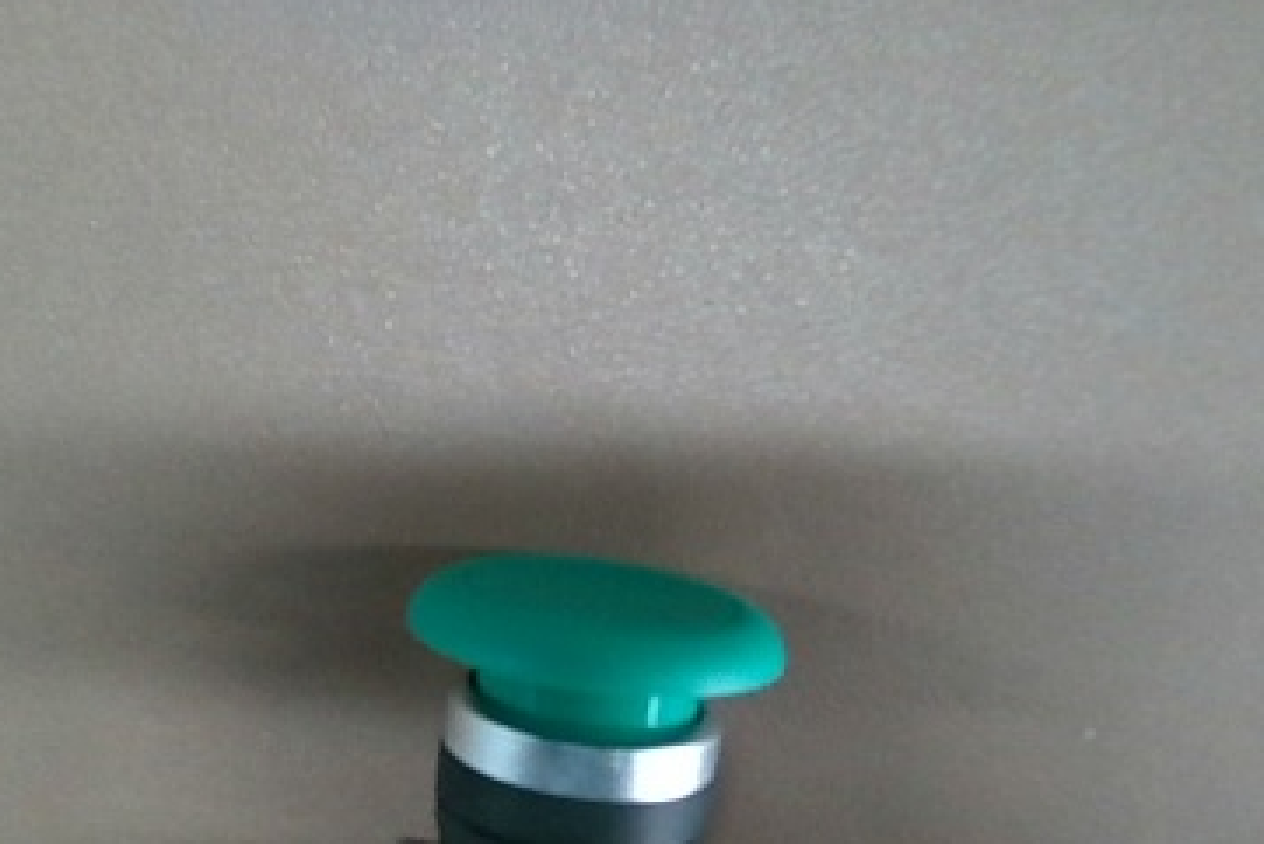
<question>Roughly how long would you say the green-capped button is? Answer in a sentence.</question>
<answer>In real life, the green-capped button is about 37mm long.</answer>
